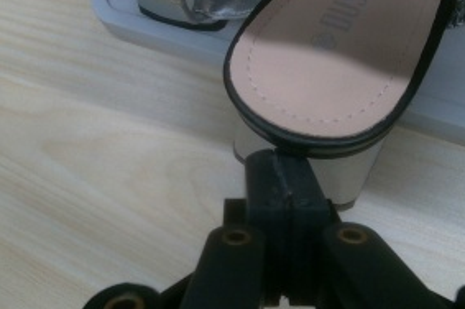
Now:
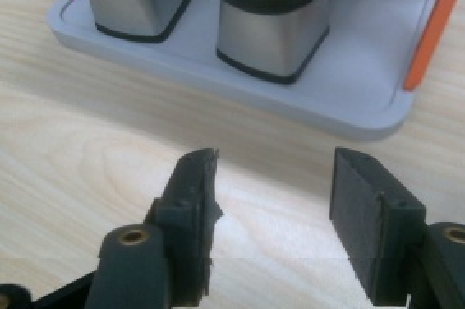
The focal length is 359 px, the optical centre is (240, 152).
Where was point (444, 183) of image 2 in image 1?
out of view
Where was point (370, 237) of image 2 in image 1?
on the gripper
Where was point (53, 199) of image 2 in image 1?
[148, 235]
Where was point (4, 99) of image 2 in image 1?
[63, 112]
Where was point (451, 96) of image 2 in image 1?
out of view
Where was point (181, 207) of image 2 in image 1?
on the gripper
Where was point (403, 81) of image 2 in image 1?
out of view
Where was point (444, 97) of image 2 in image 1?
out of view
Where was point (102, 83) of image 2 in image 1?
[172, 85]
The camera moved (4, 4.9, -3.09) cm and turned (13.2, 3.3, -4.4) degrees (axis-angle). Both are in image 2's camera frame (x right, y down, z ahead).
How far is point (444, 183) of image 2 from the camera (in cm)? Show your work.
Match in image 1: out of view, so can't triangulate
Depth by eye ≈ 16.8 cm
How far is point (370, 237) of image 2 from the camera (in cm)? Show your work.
Match in image 1: it moves with the camera, so can't triangulate
Depth by eye ≈ 8.0 cm
